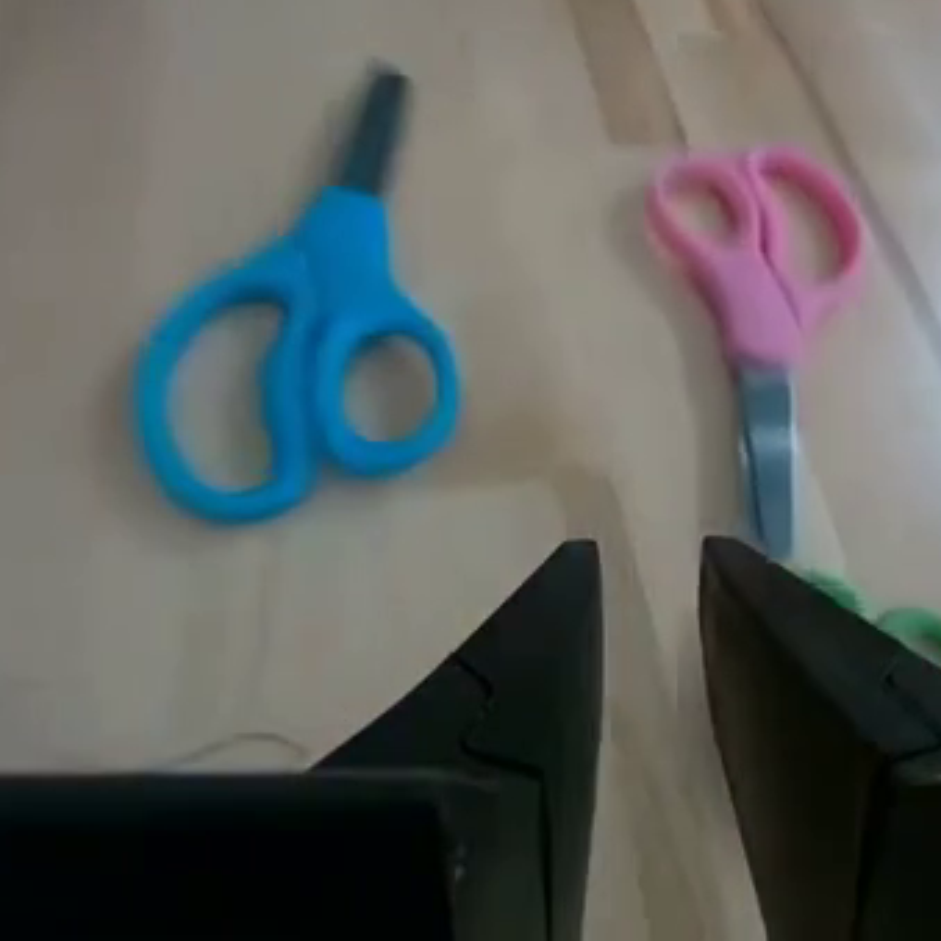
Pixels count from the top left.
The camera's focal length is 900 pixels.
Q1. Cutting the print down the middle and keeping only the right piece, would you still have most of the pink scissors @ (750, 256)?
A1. Yes

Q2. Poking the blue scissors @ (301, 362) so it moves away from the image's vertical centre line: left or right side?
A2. Right

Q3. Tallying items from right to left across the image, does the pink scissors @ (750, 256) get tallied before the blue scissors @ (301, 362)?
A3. Yes

